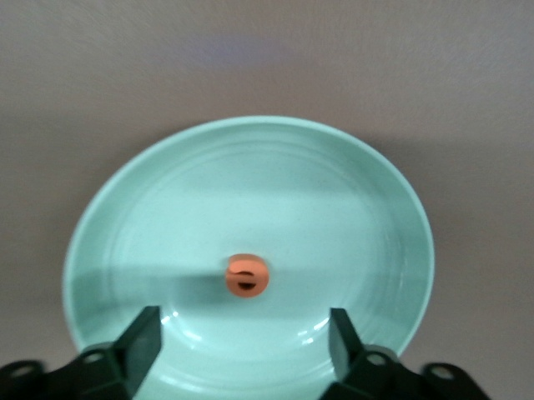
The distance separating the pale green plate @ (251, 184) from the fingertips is 7.0 cm.
